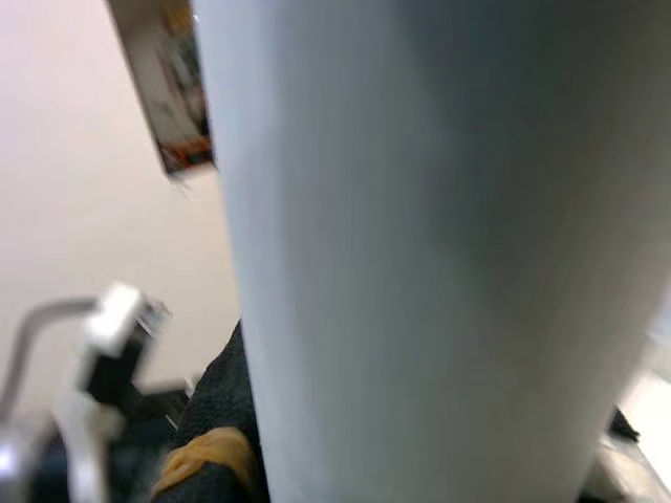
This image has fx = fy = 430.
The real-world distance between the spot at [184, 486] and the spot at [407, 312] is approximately 42 millimeters.
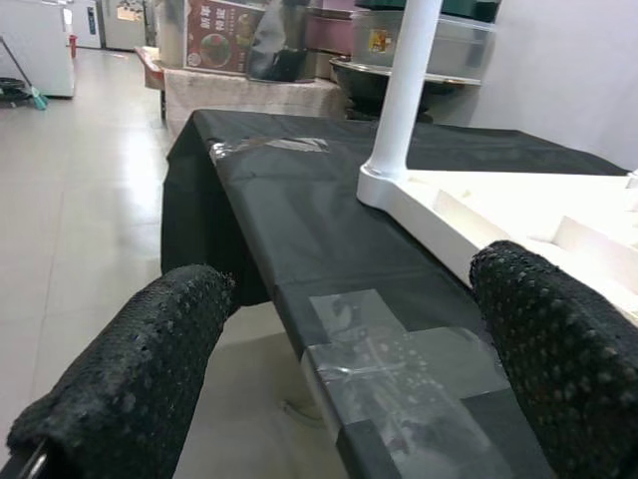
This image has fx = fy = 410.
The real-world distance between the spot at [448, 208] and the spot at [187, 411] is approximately 366 millimeters.
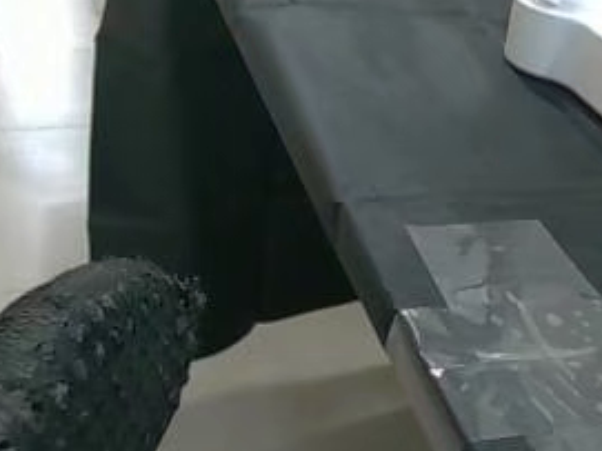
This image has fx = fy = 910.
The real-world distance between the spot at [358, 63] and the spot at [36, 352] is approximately 376 millimeters.
